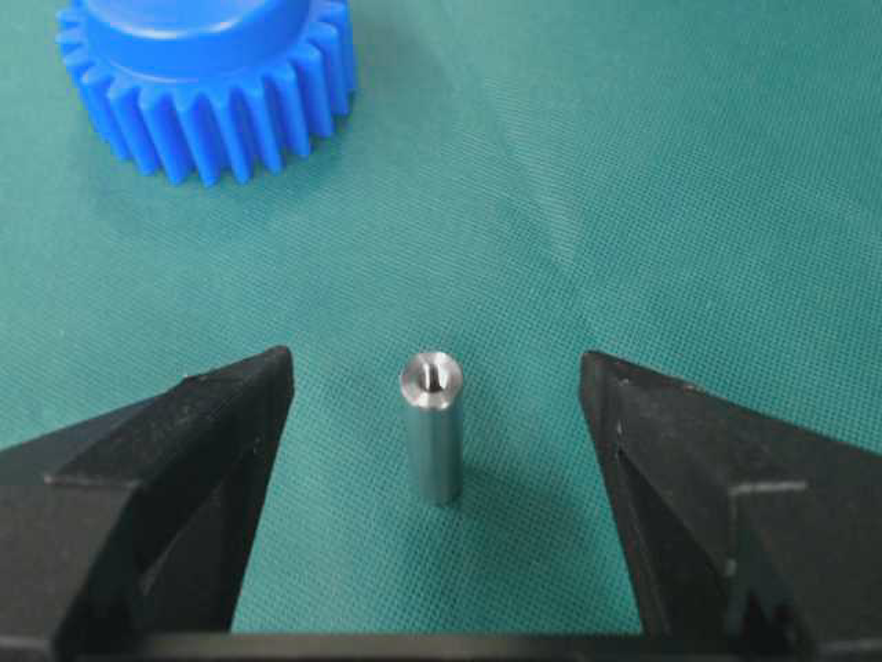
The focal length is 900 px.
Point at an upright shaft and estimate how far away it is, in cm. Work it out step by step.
Position in the image: (434, 429)
Edge pixels: (408, 428), (462, 428)
Size in pixels = 462 - 408 = 54 px
Physical size: about 1.0 cm
Distance from the camera = focal length * physical size / size in pixels = 900 * 1.0 / 54 = 16.7 cm
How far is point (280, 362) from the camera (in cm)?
15.4
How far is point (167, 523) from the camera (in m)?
0.106
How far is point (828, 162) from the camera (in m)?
0.248
